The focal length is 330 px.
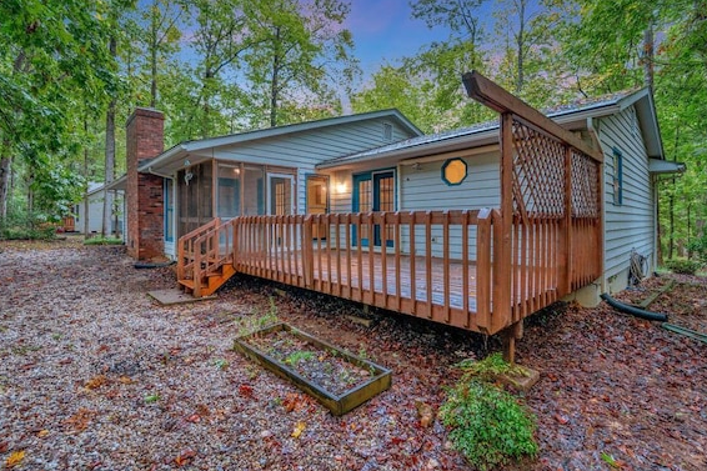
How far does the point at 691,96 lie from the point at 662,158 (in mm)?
3126

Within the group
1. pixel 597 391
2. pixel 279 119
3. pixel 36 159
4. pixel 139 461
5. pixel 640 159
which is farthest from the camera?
pixel 279 119

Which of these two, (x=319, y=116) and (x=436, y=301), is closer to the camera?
(x=436, y=301)

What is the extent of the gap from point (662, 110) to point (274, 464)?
16630mm

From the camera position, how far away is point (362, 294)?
3938 mm

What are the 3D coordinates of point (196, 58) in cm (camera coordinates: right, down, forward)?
(-764, -859, 1618)

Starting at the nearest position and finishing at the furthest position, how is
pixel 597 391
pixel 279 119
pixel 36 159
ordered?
pixel 597 391 → pixel 36 159 → pixel 279 119

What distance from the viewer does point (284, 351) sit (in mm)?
3521

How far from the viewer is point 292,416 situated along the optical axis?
254 centimetres

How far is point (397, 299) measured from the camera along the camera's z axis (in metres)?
3.59

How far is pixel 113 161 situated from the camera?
1292 centimetres

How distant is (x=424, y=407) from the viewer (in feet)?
8.98

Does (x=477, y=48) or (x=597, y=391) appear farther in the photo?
(x=477, y=48)

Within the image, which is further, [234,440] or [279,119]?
[279,119]

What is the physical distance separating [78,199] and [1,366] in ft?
10.1

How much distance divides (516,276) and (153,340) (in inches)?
162

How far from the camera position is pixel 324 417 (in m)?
2.54

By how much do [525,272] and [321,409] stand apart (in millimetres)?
2283

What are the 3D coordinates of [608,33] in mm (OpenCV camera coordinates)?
(5253, -4167, 7235)

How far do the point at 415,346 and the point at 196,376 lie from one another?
235 cm

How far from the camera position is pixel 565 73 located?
45.8 ft

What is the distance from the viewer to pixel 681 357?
4.15m

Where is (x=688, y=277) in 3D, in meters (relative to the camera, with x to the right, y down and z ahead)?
(8.93, 1.15, 9.28)
